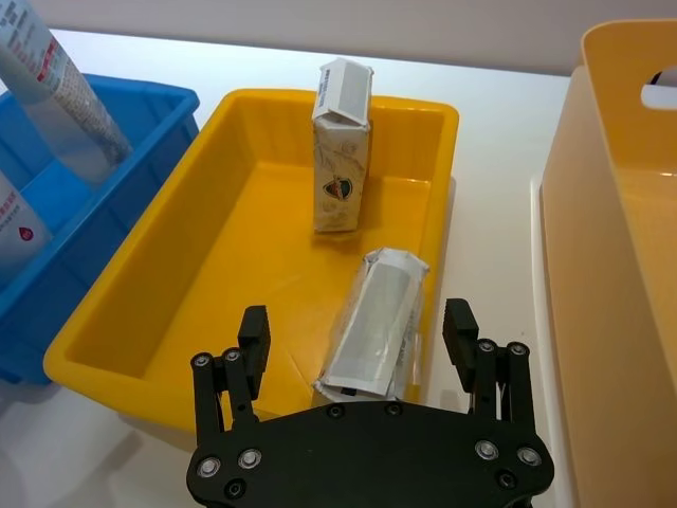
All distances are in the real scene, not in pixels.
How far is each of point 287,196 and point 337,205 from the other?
0.07 m

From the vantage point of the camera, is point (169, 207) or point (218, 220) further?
point (218, 220)

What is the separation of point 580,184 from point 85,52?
598 millimetres

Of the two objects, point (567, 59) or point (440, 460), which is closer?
point (440, 460)

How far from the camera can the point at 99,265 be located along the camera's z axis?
0.28 meters

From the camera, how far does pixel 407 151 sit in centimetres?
32.3

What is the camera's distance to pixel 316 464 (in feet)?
0.35

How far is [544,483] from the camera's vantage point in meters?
0.10

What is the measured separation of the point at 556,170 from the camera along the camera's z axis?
0.28 meters

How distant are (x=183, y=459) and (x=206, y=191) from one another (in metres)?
0.18

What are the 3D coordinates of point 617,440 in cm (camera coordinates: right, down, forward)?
(10.9, 7.4, 16.1)

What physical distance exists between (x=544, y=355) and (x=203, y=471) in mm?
221

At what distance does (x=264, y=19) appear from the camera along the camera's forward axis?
48.7cm

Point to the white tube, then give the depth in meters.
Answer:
(53,86), 0.267 meters

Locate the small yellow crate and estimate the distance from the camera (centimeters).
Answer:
(160,277), 26.3 centimeters

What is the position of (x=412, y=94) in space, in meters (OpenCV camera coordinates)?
(0.074, -0.163, 0.426)

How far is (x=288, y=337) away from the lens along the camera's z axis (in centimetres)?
27.3

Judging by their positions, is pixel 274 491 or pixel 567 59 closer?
pixel 274 491

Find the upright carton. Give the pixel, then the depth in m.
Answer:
[341,159], 0.253 m

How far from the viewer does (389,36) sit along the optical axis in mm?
464
